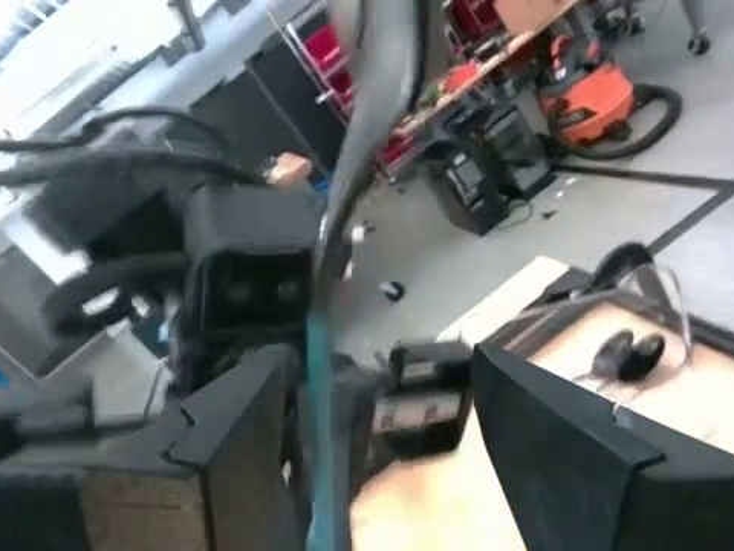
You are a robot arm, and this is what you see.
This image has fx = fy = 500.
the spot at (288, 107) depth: 407.6cm
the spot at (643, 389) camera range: 57.0cm
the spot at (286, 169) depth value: 270.1cm
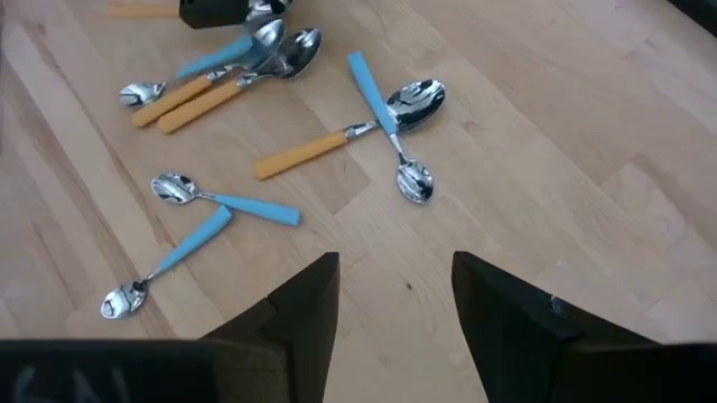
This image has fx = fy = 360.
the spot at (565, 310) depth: 6.8cm
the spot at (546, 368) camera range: 6.1cm
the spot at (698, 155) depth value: 28.7cm
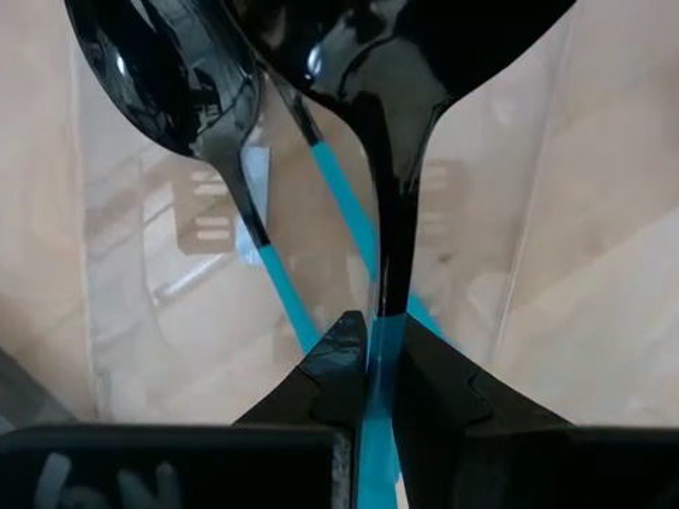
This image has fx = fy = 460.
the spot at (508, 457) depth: 4.7cm
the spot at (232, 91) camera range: 12.1cm
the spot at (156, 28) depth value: 11.2cm
